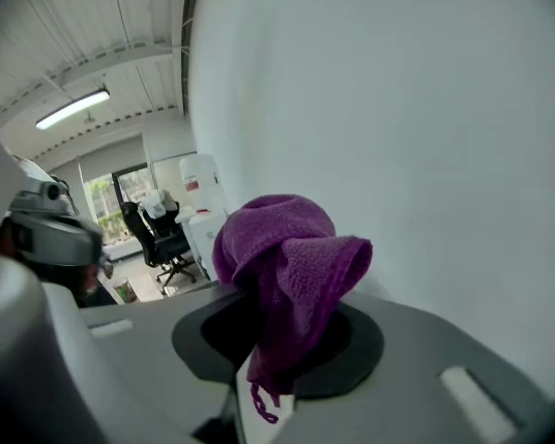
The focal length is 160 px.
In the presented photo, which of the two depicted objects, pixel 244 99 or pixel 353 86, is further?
pixel 244 99

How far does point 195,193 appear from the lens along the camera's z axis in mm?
1103

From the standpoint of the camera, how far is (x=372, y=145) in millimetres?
145

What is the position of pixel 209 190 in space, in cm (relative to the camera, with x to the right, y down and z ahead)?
(-52.4, -23.1, 114.1)

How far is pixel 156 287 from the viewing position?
2183 mm

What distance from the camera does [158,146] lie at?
2808 mm

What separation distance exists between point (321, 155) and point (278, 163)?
140mm

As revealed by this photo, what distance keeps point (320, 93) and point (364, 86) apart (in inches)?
2.80

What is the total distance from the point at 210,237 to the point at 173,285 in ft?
5.597

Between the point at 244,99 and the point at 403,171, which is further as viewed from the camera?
the point at 244,99

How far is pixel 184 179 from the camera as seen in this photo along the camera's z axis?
1.091m

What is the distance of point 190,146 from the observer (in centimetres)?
304.3

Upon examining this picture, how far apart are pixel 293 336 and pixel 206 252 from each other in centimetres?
130.3

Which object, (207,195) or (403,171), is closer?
(403,171)

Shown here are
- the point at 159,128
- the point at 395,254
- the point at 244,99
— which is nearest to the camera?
the point at 395,254

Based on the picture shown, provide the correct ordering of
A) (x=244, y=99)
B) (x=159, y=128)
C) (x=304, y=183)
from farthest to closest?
1. (x=159, y=128)
2. (x=244, y=99)
3. (x=304, y=183)

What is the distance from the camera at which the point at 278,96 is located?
0.248 metres

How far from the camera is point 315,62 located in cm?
15.0

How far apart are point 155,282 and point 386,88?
318.7 cm

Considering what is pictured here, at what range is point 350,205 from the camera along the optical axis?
8.09 inches

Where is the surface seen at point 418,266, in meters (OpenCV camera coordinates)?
(0.163, 0.057, 0.141)

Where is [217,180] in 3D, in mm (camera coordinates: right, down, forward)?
(-468, -316, 1156)

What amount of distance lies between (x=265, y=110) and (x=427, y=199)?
1.137 feet
